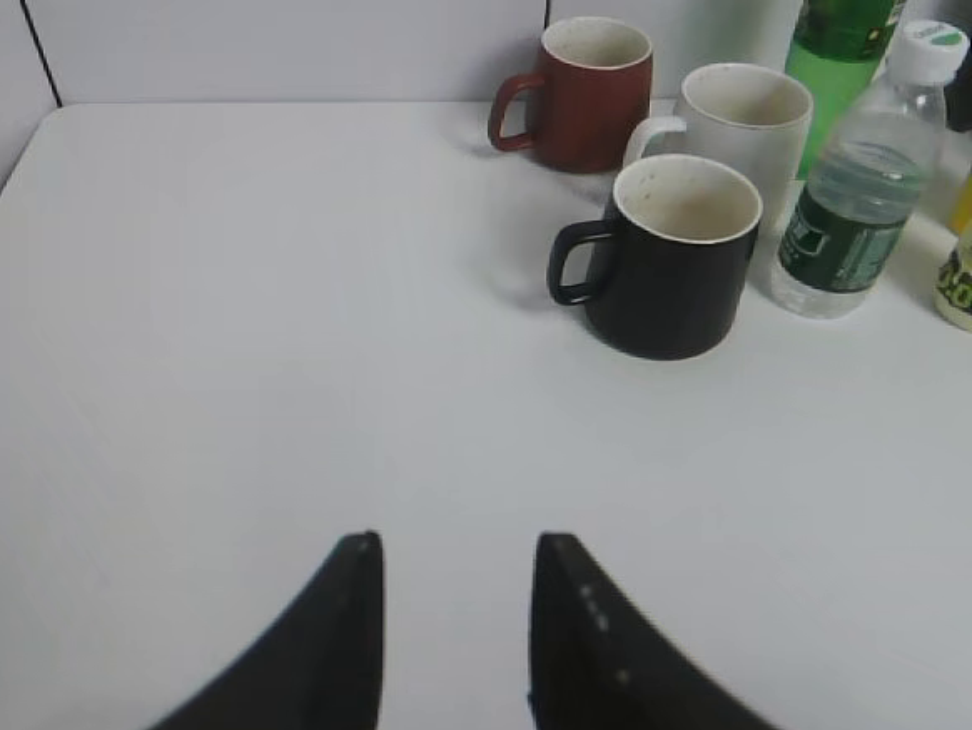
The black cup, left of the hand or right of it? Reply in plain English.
The black cup? right.
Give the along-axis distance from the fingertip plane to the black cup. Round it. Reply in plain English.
32 centimetres more.
